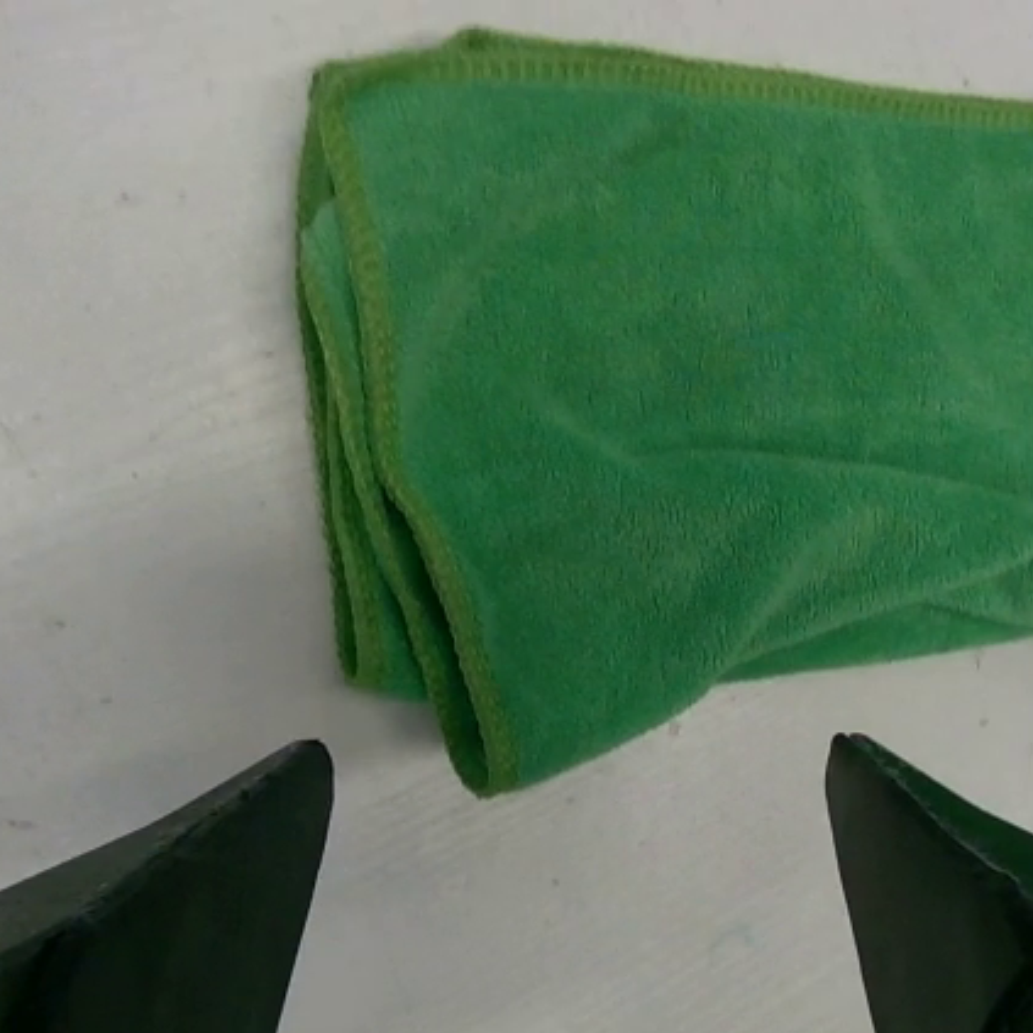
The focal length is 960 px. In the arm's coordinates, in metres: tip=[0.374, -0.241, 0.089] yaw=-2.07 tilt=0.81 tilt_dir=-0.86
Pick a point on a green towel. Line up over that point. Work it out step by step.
Green towel: pixel (724, 372)
Where the gripper would land: (506, 693)
Offset right in the image: about 0.059 m
Offset up in the image: about 0.070 m
Image right, in the arm's axes = (cos(yaw), sin(yaw)) = (cos(-2.07), sin(-2.07)) = (-0.479, -0.878)
Image up, in the arm's axes = (-sin(yaw), cos(yaw)) = (0.878, -0.479)
Move = offset right * image right + offset up * image up = 0.059 * (-0.479, -0.878) + 0.070 * (0.878, -0.479) = (0.033, -0.085) m
Target = tip + move = (0.374, -0.241) + (0.033, -0.085) = (0.407, -0.326) m
Distance to move = sqrt(0.033^2 + (-0.085)^2) = 0.091 m
Lined up to begin with (within 0.02 m)? 0.091 >= 0.02, so no
